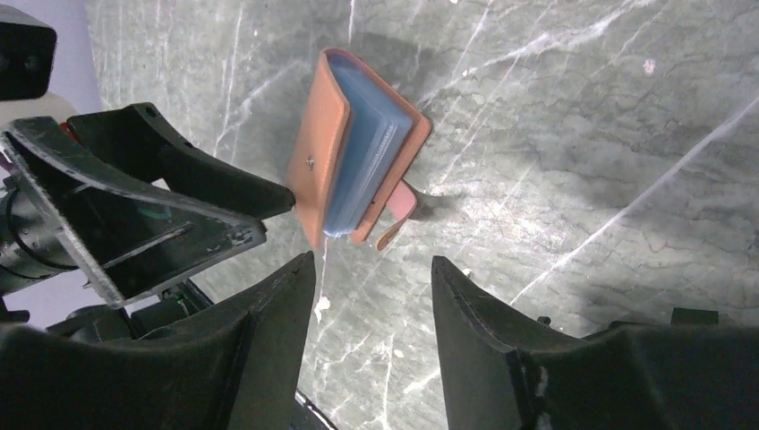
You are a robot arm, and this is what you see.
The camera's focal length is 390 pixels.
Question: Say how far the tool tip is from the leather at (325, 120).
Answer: Distance is 9.6 cm.

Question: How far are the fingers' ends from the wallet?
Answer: Around 9.4 cm to the wallet.

